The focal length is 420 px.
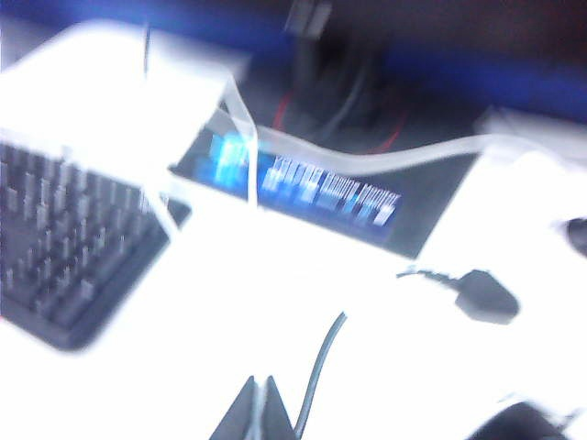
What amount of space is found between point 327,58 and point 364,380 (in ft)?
0.81

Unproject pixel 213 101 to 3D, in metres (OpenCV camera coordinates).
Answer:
(-0.088, -0.121, 0.431)

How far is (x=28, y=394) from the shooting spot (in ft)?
0.89

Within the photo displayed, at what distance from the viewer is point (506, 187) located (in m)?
0.34

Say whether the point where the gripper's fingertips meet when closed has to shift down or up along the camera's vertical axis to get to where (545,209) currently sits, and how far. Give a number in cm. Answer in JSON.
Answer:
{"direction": "up", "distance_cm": 4.4}

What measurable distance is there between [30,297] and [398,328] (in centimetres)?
25.6

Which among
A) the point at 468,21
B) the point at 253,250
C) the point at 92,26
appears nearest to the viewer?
the point at 468,21

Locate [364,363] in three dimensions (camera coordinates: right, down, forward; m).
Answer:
(0.042, 0.092, 0.267)

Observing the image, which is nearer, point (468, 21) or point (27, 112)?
point (468, 21)

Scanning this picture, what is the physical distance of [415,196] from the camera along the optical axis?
0.34 meters

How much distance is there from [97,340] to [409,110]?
1.071 ft

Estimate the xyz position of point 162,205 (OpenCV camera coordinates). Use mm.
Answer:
(-113, -11, 347)

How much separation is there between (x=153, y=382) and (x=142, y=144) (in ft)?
0.73

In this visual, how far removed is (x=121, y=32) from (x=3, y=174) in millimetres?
260

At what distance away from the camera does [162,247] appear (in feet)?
1.07

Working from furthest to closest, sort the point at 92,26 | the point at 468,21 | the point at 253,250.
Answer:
the point at 92,26 → the point at 253,250 → the point at 468,21

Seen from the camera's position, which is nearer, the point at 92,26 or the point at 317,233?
the point at 317,233

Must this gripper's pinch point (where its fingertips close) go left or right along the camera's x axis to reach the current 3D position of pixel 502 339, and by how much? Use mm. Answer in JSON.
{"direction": "right", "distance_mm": 127}

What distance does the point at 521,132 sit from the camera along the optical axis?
382 millimetres

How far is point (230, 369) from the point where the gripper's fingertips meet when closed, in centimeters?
19.0

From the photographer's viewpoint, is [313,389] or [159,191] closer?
[313,389]

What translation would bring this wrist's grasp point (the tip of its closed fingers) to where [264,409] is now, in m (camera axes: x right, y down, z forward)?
(0.002, 0.002, -0.010)

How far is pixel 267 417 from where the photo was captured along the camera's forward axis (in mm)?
83

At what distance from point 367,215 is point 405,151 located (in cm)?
7.9

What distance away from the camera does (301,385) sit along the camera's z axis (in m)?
0.26

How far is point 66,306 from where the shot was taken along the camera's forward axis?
29.0cm

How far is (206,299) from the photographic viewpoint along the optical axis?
0.30 meters
